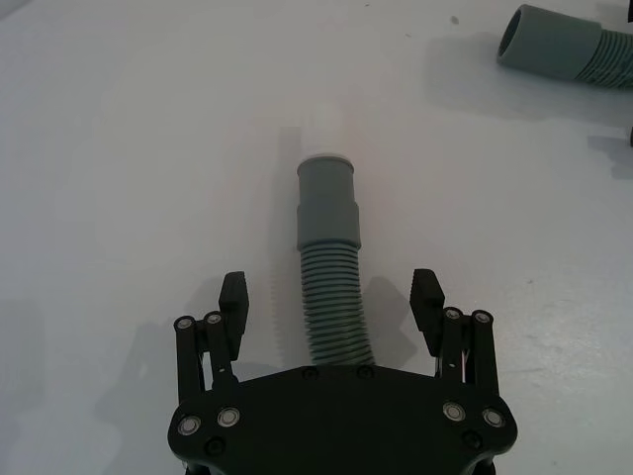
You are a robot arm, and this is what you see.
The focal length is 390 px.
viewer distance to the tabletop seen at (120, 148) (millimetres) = 180
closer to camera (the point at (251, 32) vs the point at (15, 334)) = point at (15, 334)
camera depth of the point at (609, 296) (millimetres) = 187
